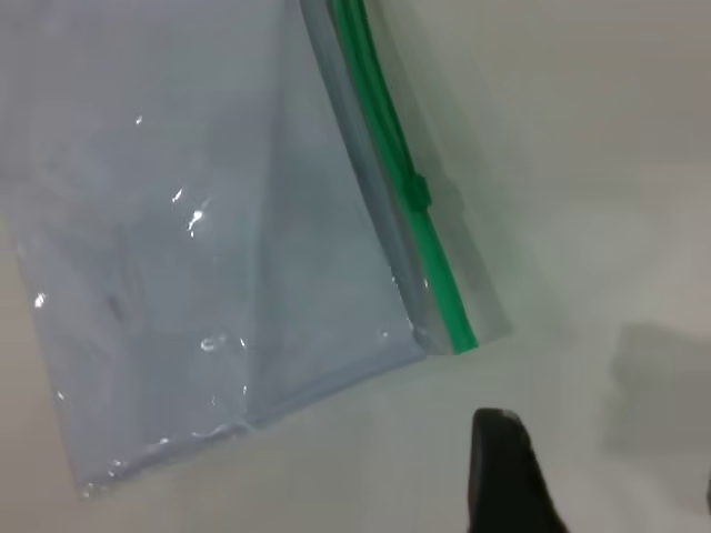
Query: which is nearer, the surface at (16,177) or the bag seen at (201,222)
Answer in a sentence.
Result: Weighing the surface at (16,177) against the bag seen at (201,222) for camera distance, the nearer is the bag seen at (201,222).
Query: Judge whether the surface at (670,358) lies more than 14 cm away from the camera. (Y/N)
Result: Y
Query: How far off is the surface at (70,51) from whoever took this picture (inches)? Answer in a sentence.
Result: Seen from the camera, the surface at (70,51) lies at a depth of 14 in.
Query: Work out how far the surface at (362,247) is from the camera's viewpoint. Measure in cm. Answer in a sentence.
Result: The depth of the surface at (362,247) is 28 cm.
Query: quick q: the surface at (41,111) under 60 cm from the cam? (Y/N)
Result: Y
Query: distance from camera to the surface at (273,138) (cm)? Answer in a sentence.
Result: Seen from the camera, the surface at (273,138) lies at a depth of 30 cm.
